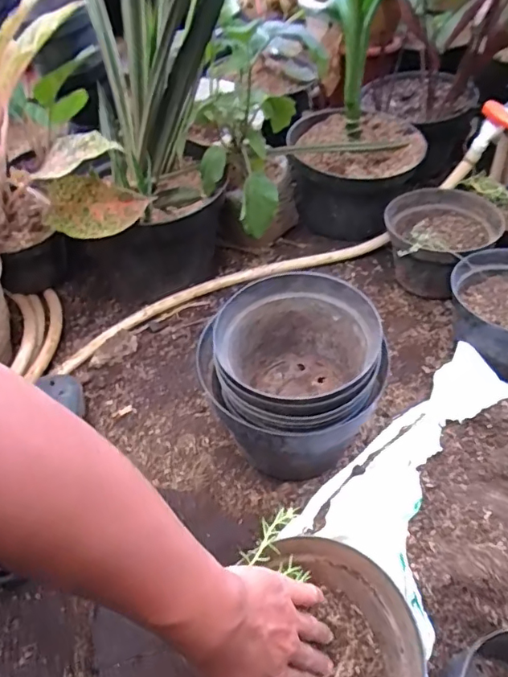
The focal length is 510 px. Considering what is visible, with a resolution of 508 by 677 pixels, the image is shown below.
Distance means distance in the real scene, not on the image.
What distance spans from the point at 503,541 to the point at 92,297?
0.723 meters

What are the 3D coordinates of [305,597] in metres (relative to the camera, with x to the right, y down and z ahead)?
(0.044, 0.222, 0.444)

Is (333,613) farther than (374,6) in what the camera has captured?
No

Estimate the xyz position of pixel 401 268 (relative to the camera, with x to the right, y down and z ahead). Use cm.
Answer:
(25.3, -12.1, 87.6)

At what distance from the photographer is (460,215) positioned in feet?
2.869

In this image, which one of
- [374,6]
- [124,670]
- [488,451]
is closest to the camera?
[124,670]

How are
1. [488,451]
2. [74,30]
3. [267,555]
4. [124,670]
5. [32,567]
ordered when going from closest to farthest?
[32,567] < [267,555] < [124,670] < [488,451] < [74,30]

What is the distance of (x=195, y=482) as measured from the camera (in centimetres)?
66.3

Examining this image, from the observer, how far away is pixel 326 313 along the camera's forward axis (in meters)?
0.619

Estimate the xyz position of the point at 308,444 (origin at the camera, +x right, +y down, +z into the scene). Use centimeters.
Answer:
(5.8, 11.2, 54.6)

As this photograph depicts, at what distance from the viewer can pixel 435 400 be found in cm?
67.7

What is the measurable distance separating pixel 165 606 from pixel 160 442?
0.415 m

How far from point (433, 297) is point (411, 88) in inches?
21.37

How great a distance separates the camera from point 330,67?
1.149m

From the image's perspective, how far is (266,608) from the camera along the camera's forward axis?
0.394 meters

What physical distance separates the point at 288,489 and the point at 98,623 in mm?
260

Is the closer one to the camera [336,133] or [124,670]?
[124,670]

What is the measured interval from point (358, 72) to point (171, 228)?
409mm

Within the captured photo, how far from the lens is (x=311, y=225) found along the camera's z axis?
3.237ft

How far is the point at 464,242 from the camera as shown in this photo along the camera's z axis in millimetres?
840

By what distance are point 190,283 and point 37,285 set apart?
0.269 meters

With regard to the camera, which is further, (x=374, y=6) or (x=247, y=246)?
(x=247, y=246)

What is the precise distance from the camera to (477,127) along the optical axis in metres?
0.839
